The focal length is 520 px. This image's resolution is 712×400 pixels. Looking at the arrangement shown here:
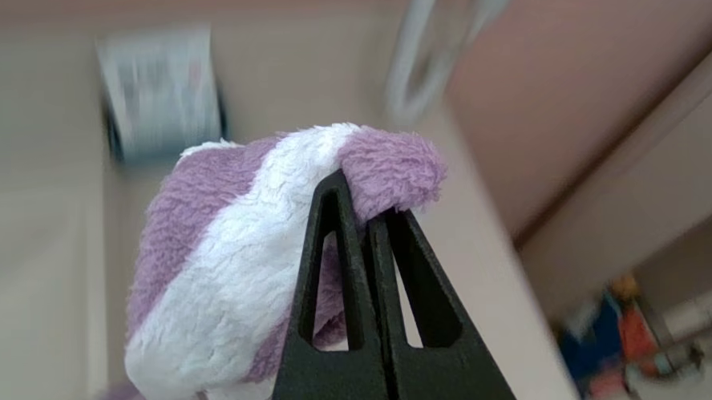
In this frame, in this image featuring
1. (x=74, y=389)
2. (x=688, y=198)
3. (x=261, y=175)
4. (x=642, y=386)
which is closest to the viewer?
(x=261, y=175)

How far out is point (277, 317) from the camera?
127 millimetres

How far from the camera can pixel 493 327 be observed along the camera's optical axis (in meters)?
0.476

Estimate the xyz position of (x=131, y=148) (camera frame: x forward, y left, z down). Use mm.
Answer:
(462, 207, -47)

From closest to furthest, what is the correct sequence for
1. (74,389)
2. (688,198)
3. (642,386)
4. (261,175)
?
1. (261,175)
2. (74,389)
3. (688,198)
4. (642,386)

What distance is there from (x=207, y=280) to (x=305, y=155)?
0.130 feet

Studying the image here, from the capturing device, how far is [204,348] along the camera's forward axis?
132 millimetres

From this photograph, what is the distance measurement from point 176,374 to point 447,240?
40.2 centimetres

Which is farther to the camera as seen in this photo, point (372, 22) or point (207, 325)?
point (372, 22)

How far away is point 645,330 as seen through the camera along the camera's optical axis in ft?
4.236

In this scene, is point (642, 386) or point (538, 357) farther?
point (642, 386)

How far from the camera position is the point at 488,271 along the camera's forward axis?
0.504 meters

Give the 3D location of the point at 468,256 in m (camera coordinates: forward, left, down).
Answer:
(0.508, -0.108, 0.055)

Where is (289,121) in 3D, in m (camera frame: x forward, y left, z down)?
(0.553, 0.073, -0.084)

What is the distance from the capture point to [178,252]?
0.425 feet

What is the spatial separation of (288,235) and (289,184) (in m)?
0.012

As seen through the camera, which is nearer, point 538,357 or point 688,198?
point 538,357

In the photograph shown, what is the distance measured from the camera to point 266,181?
0.128 m

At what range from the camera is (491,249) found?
0.517 m

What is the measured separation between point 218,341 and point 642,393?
1381 millimetres

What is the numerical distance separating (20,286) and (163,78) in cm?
25.9

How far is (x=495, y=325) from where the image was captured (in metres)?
0.477
